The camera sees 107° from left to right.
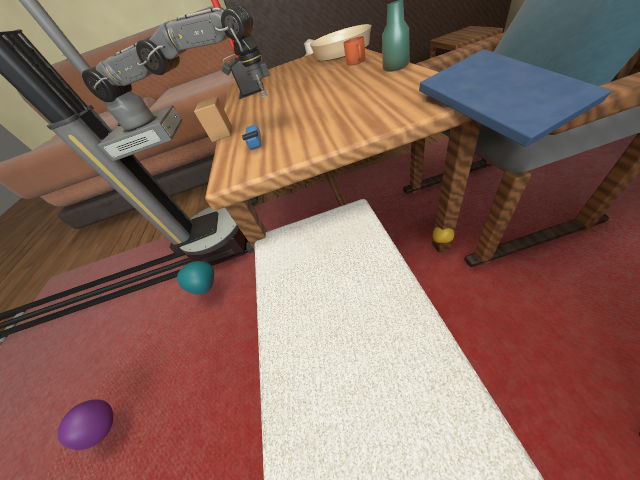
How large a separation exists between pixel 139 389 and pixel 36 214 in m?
3.654

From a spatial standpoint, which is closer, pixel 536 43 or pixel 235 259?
pixel 536 43

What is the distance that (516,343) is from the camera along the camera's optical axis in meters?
0.919

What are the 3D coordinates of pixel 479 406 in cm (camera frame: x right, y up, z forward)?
(30.4, -31.8, 45.0)

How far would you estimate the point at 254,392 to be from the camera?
3.377 ft

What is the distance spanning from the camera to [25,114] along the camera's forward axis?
273.8 cm

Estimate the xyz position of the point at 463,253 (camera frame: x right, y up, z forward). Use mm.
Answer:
(748, -70, 1229)

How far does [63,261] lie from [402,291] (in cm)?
301.4

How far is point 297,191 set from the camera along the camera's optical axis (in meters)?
1.979

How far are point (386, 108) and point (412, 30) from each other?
7.941 ft

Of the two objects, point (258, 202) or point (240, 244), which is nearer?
point (240, 244)

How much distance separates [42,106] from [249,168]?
894 mm

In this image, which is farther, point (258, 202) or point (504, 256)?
point (258, 202)

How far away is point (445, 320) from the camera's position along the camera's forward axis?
3.398 ft

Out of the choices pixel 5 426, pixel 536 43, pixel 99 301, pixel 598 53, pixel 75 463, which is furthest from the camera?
pixel 99 301

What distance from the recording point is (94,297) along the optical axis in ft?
5.600

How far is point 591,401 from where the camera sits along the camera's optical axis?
2.517ft

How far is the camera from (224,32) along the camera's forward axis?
0.703 meters

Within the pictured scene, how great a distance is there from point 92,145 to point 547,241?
2.138m

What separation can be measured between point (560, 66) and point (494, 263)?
79.2cm

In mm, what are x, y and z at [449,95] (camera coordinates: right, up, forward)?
(379, 423, 690)

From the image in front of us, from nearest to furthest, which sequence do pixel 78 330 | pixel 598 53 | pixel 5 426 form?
1. pixel 598 53
2. pixel 5 426
3. pixel 78 330

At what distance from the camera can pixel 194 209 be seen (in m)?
2.228
